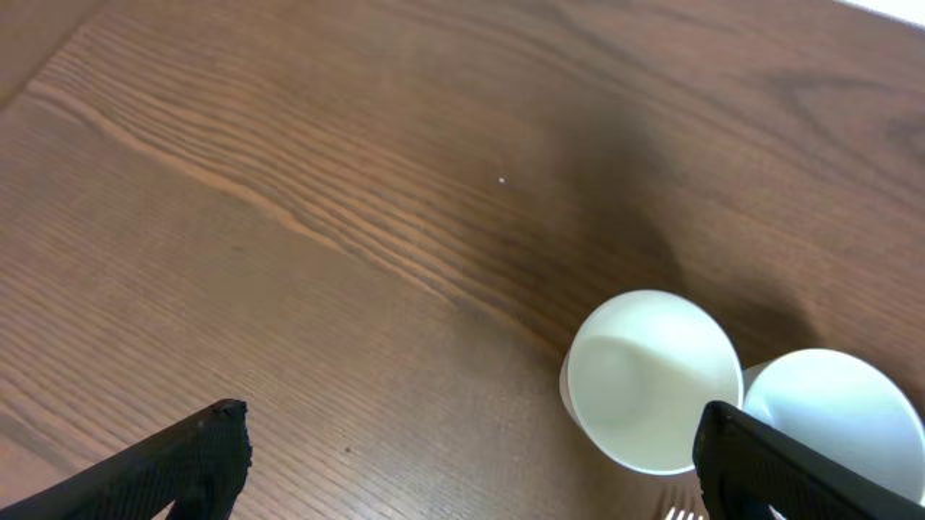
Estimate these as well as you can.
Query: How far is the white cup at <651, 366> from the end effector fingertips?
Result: about 22.1 cm
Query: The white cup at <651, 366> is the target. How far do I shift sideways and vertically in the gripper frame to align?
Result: right 11.2 cm, down 10.9 cm
